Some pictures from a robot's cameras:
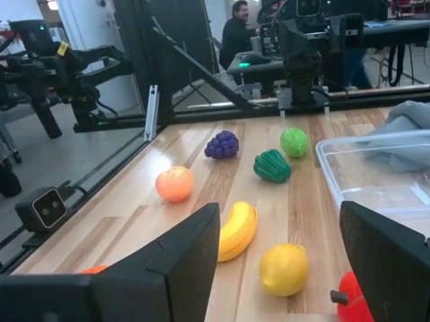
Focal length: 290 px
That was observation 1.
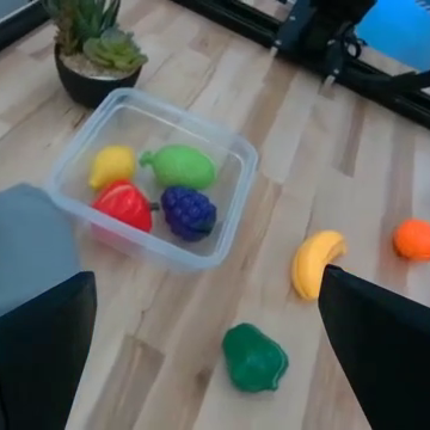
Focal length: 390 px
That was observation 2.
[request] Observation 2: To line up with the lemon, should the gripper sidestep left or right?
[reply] Left.
